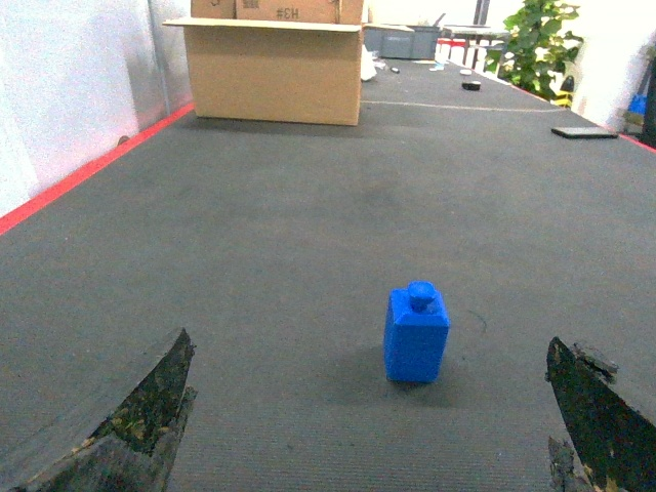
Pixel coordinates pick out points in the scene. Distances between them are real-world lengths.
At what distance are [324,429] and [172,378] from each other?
0.882 ft

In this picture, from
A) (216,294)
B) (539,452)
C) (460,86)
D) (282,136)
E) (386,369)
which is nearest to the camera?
(539,452)

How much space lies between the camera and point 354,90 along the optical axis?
110.0cm

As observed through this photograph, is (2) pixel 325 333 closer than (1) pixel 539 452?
No

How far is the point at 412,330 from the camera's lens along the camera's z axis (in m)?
0.34

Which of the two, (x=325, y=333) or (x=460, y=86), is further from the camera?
(x=460, y=86)

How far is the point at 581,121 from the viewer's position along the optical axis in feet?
4.30

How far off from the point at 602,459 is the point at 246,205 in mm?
653

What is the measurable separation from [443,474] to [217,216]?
48.7 centimetres

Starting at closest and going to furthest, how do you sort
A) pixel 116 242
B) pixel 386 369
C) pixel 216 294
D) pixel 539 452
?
pixel 539 452 → pixel 386 369 → pixel 216 294 → pixel 116 242

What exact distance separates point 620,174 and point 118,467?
3.571ft

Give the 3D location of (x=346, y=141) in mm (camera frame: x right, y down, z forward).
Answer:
(24, -282, 1021)

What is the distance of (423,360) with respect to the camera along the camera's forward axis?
360 millimetres

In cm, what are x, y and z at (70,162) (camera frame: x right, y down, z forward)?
(-51.4, -18.1, 79.4)

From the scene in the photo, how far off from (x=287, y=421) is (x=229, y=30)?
102.6 cm

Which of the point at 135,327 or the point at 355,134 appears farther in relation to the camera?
the point at 355,134

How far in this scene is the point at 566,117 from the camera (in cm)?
137.9

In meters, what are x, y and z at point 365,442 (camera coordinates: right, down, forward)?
(0.022, 0.146, 0.324)

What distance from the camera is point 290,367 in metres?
0.39

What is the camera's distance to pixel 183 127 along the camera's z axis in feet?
3.58

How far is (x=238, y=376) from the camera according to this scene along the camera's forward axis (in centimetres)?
37.5

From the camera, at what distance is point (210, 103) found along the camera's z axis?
1140 millimetres

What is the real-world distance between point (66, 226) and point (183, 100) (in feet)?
2.79
